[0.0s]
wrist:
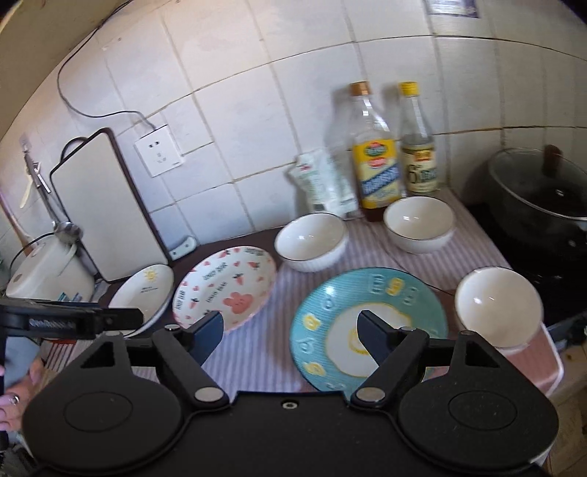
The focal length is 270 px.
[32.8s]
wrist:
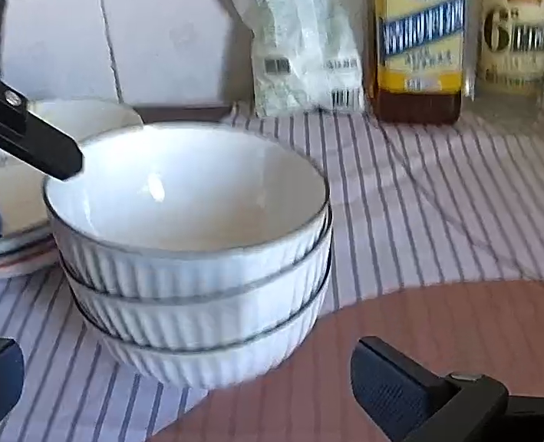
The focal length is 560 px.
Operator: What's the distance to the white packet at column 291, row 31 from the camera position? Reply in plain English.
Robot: The depth of the white packet at column 291, row 31 is 17.9 inches.
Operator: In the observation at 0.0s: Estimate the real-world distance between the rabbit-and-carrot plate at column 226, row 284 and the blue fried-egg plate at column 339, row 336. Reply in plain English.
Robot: From the rabbit-and-carrot plate at column 226, row 284 to the blue fried-egg plate at column 339, row 336 it is 9.4 inches.
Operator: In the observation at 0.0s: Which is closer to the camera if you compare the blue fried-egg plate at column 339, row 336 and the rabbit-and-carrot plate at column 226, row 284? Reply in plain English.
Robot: Checking the blue fried-egg plate at column 339, row 336 against the rabbit-and-carrot plate at column 226, row 284, the one with less depth is the blue fried-egg plate.
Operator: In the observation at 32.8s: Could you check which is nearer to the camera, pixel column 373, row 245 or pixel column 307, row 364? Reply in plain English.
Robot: In the comparison between pixel column 373, row 245 and pixel column 307, row 364, the closer to the camera is pixel column 307, row 364.
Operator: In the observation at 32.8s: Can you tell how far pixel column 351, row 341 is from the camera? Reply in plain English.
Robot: In camera coordinates, pixel column 351, row 341 has a depth of 11.2 inches.
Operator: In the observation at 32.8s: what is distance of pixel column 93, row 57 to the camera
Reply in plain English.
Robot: The distance from the camera to pixel column 93, row 57 is 20.4 inches.
